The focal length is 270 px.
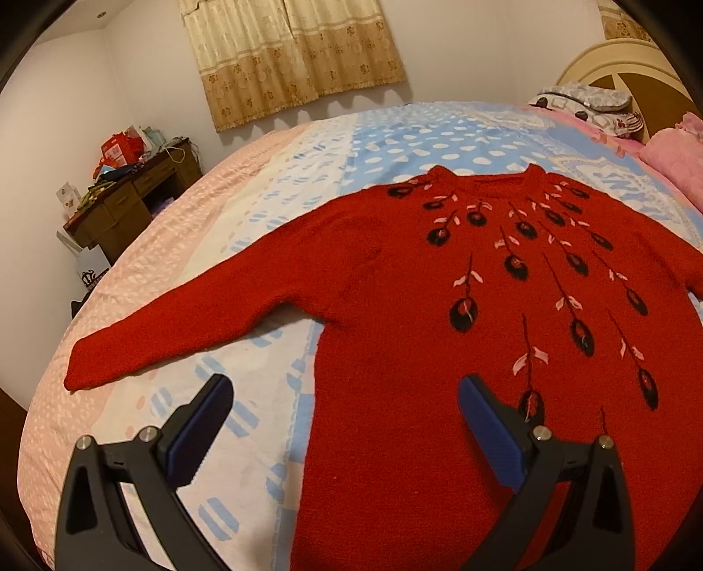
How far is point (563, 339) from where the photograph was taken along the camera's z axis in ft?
0.42

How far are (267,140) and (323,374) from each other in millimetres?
1112

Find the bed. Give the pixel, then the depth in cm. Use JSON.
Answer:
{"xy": [220, 229], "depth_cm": 38.4}

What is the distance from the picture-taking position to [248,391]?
0.17 metres

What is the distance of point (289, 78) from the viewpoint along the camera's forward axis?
1.44 metres

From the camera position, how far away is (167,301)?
0.903 feet

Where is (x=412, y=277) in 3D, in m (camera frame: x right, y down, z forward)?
(0.053, -0.017, 0.201)

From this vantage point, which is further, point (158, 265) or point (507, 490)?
point (158, 265)

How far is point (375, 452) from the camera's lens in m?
0.12

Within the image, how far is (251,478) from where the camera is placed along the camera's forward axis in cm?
12.8

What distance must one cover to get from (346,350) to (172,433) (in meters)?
0.12

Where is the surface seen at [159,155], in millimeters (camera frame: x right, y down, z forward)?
(-1398, -1100, 1466)

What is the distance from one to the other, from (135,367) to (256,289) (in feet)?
0.52

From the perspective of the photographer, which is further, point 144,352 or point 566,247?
point 144,352

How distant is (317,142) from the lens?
0.64 metres

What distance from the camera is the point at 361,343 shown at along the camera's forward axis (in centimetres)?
17.1

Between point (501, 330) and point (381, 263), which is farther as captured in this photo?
point (381, 263)

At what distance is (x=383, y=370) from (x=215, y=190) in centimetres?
54.7
